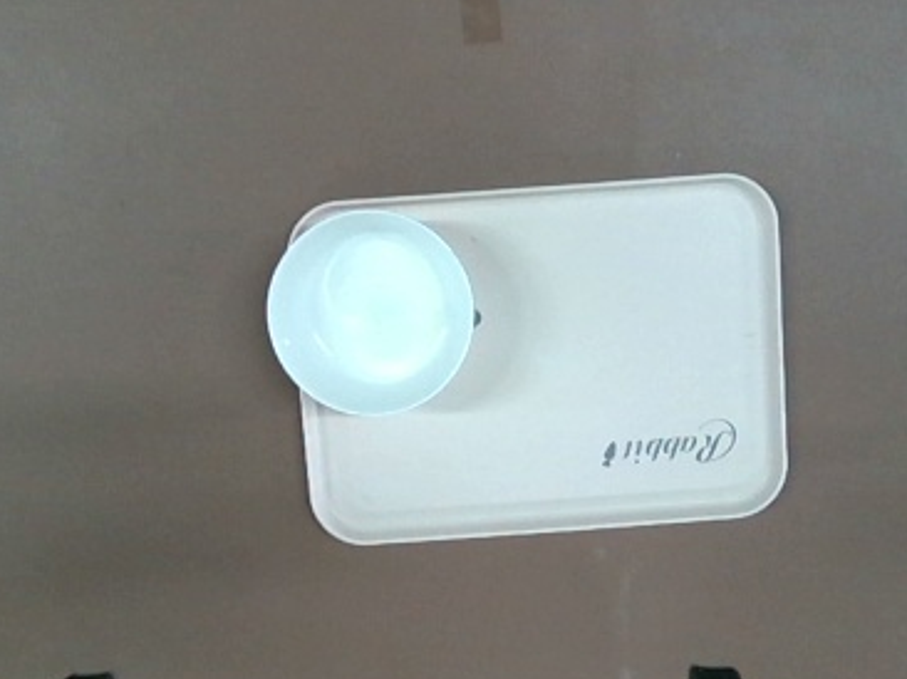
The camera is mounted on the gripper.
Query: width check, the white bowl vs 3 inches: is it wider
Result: Yes.
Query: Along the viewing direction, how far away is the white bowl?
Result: 23.3 inches.
